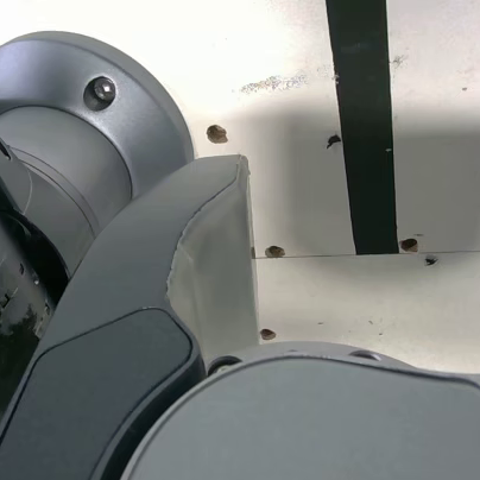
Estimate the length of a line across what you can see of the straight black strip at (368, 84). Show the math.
True size ~ 2.0 cm
Opposite edges: (336, 86), (389, 83)
Apparent size = sqrt((389 - 336)**2 + (86 - 83)**2) = 53 px
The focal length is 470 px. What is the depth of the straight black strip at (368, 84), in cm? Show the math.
Depth = focal length * true size / apparent size = 470 * 2.0 / 53 = 17.7 cm
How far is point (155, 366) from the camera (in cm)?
6.6
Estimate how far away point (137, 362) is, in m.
0.07
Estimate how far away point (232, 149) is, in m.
0.20
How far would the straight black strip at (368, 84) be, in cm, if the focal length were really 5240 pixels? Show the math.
Depth = focal length * true size / apparent size = 5240 * 2.0 / 53 = 197.7 cm
